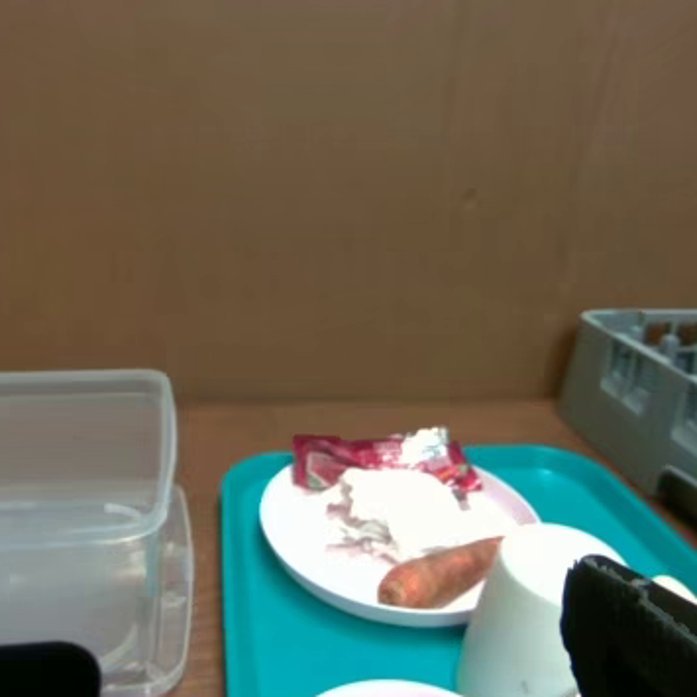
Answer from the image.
Determine the left-right offset of the red wrapper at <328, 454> from the fingertips.
Answer:
It comes to 0.047 metres right.
Determine the left-right offset of the white plate at <342, 576> from the fingertips.
Answer:
It comes to 0.049 metres right.
Determine the left-right offset of the carrot from the fingertips.
Answer:
It comes to 0.094 metres right.
if the hand moves 0.14 metres straight ahead, does it still fall short of the red wrapper
True or false?
Answer:
True
find the forward offset of the carrot from the fingertips along the gripper's axis
Answer:
The carrot: 0.197 metres.
